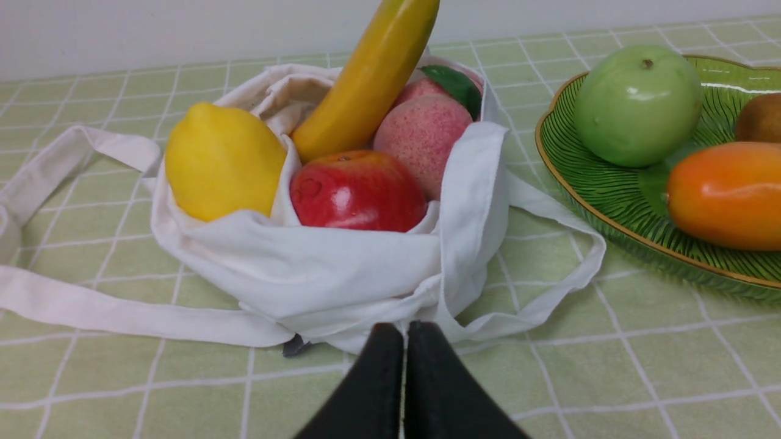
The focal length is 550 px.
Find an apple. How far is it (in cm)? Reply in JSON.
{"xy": [356, 191], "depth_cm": 25.6}
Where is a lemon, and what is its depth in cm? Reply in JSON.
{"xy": [226, 153], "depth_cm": 27.7}
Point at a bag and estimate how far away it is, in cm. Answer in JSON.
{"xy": [318, 281], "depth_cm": 23.6}
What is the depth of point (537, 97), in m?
0.453
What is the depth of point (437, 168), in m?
0.297
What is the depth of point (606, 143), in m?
0.357
